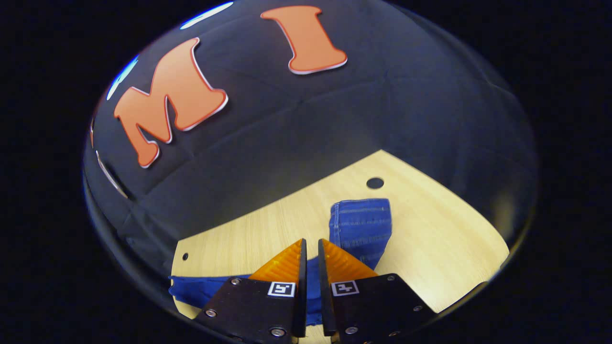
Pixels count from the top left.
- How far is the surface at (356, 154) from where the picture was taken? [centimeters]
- 52.6 cm.
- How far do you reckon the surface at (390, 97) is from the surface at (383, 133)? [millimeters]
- 163 mm.
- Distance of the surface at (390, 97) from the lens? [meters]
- 0.384 m.
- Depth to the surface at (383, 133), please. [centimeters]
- 50.4 cm.
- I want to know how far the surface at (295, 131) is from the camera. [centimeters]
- 38.9 cm.
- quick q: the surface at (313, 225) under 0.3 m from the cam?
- No.
